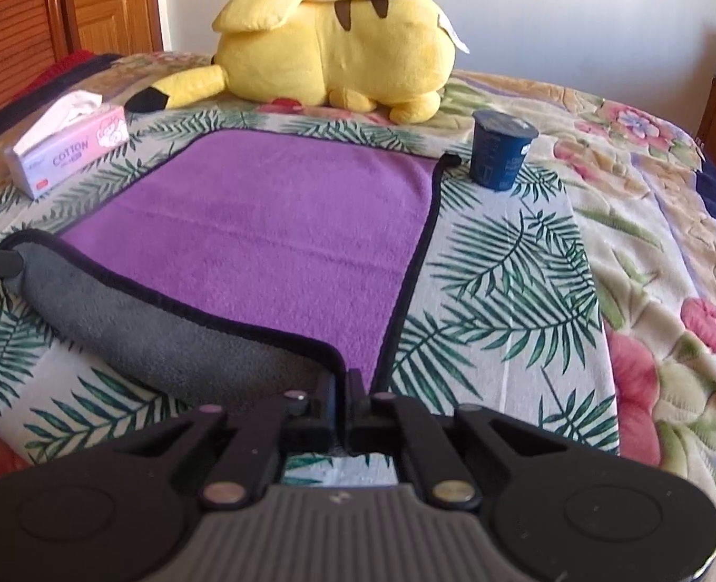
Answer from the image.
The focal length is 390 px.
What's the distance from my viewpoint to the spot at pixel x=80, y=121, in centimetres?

34.7 cm.

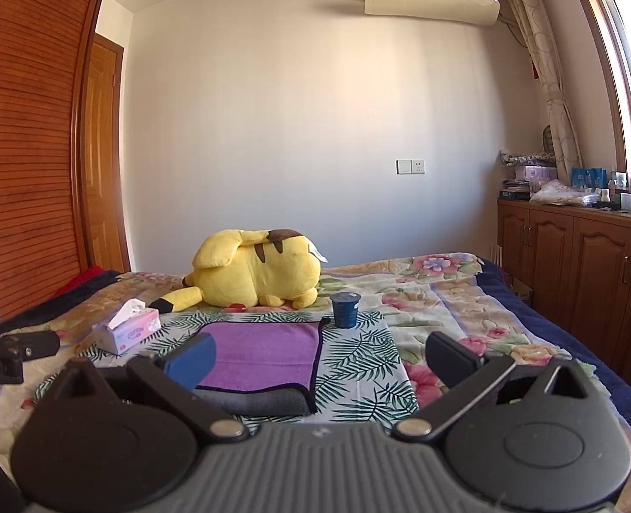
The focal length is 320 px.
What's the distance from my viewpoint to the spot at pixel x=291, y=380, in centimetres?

48.6 cm.

